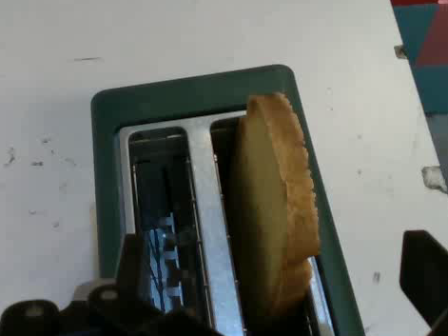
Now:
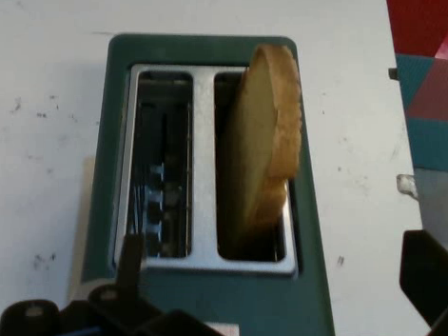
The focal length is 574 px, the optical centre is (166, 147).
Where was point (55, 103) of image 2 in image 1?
[49, 147]
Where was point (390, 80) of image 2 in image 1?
[398, 60]
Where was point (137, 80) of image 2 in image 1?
[127, 145]
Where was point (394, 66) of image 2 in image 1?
[399, 42]
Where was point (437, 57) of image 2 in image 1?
[440, 2]
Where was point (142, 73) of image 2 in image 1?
[131, 136]
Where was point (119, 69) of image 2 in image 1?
[106, 134]
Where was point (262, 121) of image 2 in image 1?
[270, 188]
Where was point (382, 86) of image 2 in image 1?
[391, 68]
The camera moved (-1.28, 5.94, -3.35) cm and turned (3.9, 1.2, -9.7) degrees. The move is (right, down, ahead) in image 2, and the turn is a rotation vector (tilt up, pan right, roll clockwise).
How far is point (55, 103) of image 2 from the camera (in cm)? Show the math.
In image 1: (49, 147)
Lens distortion: small
With the camera's turn undone = (49, 147) rotated by (-3.9, -1.2, 9.7) degrees = (35, 165)
Shift in y = 165 - 103 = 62 px
Pixels from centre = 165 - 147 = 18 px
Depth = (focal length · move down - pixels from centre · move ahead) / shift = (574 · 5.94 - 18 · (-3.35)) / 62 = (3409.56 - (-60.3)) / 62 = 3469.86 / 62 = 56.0 cm
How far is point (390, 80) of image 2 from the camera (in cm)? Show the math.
In image 1: (398, 60)
Lens distortion: small
With the camera's turn undone = (398, 60) rotated by (-3.9, -1.2, 9.7) degrees = (391, 139)
Shift in y = 139 - 80 = 59 px
Pixels from centre = 139 - 147 = -8 px
Depth = (focal length · move down - pixels from centre · move ahead) / shift = (574 · 5.94 - (-8) · (-3.35)) / 59 = (3409.56 - 26.8) / 59 = 3382.76 / 59 = 57.3 cm
